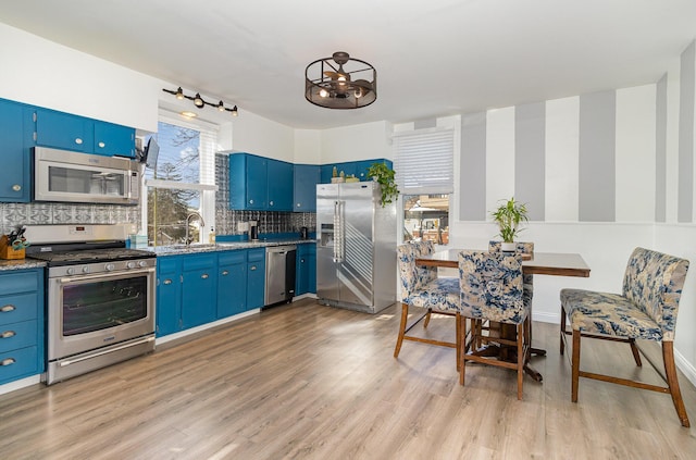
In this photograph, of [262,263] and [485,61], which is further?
[262,263]

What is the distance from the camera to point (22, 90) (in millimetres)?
2811

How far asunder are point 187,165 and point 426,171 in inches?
127

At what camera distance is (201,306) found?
12.7ft

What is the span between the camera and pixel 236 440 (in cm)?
204

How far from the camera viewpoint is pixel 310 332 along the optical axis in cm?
394

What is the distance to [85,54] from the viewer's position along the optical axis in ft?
10.5

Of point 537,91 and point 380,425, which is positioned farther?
point 537,91

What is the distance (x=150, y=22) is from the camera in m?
2.68

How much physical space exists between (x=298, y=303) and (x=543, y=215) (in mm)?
3449

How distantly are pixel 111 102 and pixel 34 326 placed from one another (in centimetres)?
204

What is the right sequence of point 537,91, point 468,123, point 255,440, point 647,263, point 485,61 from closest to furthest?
1. point 255,440
2. point 647,263
3. point 485,61
4. point 537,91
5. point 468,123

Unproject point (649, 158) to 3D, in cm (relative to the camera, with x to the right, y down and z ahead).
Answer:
(327, -78, 390)

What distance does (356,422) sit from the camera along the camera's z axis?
2223 mm

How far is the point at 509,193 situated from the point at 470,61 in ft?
6.37

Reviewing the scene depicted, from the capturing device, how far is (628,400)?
2.48m

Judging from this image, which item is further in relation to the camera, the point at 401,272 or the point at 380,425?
the point at 401,272

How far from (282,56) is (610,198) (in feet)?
12.7

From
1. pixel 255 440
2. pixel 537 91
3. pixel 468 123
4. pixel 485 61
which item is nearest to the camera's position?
pixel 255 440

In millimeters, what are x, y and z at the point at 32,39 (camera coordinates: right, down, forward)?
(-2520, -1518, 2869)

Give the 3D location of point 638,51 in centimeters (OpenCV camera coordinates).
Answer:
(252, -154, 311)

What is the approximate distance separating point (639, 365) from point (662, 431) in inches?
41.2

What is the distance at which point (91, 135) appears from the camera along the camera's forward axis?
3.21 metres
